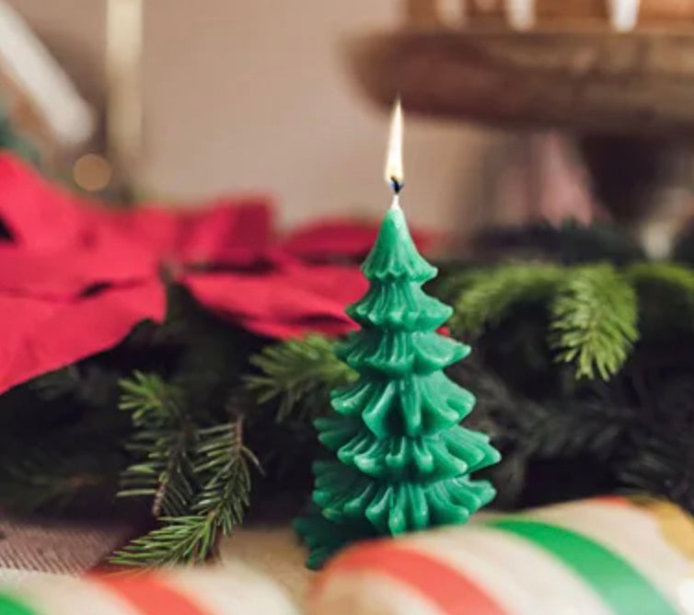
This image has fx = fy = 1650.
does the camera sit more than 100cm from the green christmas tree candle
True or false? False
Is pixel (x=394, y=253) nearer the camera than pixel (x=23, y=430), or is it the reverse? Pixel (x=394, y=253), I think.
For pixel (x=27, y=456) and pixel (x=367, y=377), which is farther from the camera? It's pixel (x=27, y=456).
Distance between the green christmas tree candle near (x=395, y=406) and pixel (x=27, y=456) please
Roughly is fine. It comes to 16cm.
